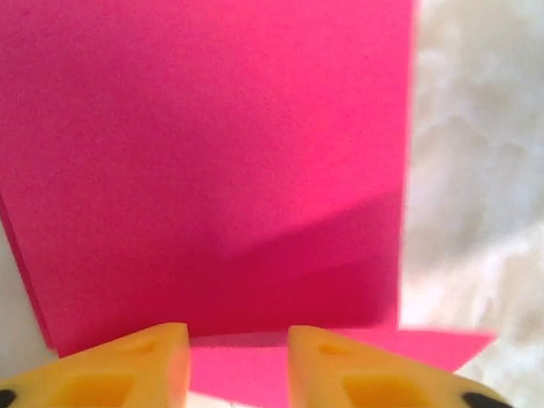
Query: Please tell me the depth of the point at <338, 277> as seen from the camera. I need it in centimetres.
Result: Around 13.3 centimetres.
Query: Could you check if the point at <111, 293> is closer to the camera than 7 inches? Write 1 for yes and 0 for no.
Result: 1
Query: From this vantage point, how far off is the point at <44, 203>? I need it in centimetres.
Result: It's about 8.1 centimetres away.
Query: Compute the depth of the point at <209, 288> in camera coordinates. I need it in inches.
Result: 4.2 inches.
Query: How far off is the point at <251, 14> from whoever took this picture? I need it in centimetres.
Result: Roughly 9.3 centimetres.
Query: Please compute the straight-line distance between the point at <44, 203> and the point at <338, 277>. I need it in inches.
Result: Around 3.2 inches, point to point.
